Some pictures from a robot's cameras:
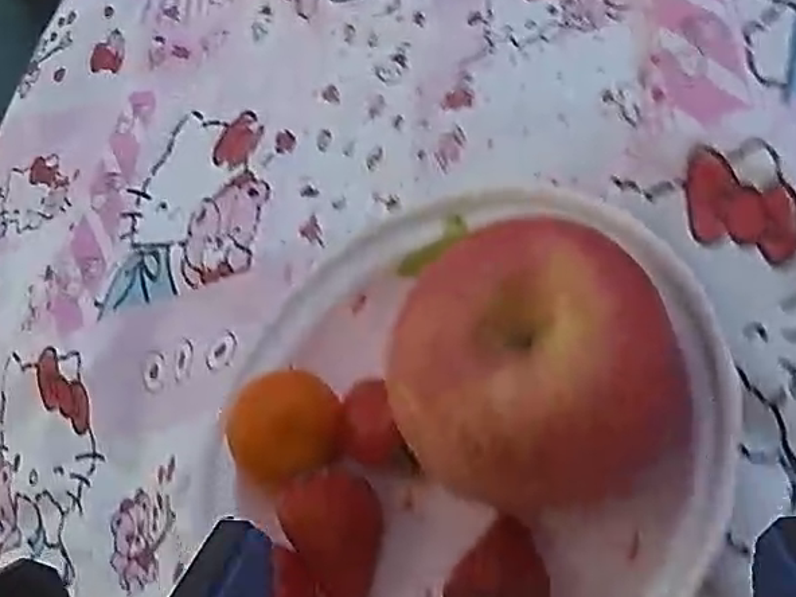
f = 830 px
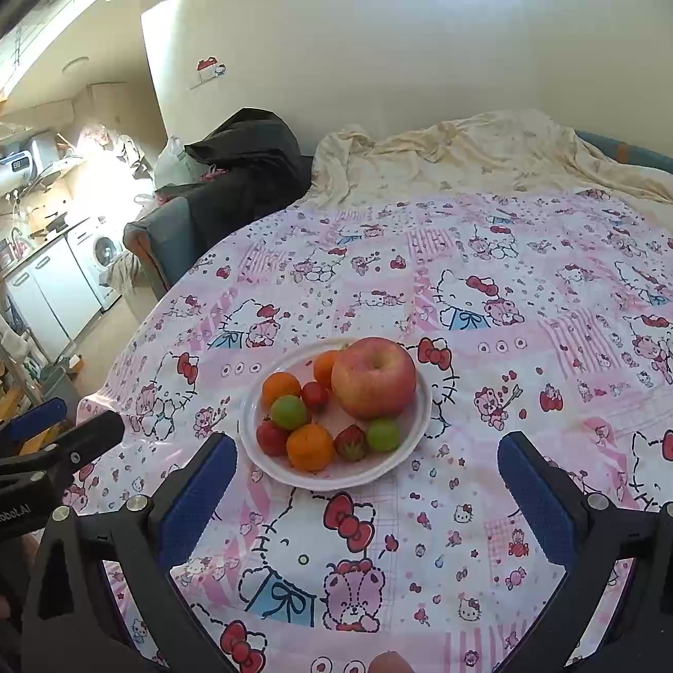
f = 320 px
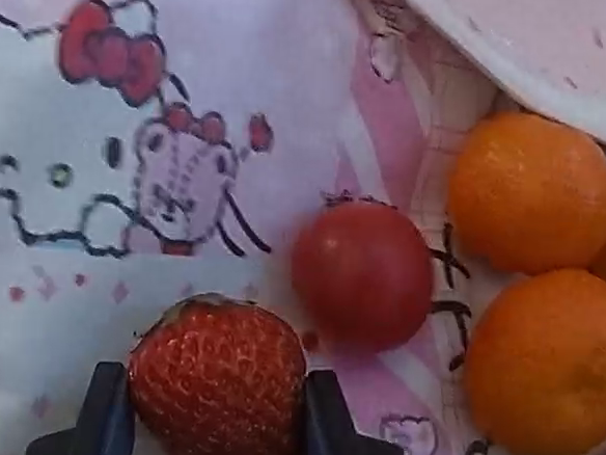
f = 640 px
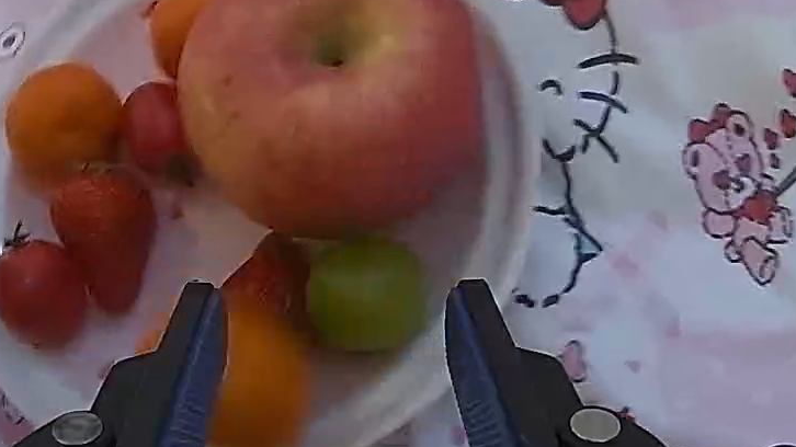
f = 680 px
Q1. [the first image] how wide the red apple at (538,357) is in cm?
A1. 8

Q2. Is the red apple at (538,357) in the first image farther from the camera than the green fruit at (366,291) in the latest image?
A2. yep

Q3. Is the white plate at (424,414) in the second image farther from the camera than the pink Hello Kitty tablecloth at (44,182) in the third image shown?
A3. yep

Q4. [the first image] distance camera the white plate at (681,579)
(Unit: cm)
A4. 21

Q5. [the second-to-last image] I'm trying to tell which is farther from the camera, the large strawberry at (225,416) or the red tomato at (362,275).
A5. red tomato

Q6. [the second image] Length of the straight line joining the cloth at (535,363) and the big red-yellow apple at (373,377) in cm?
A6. 18

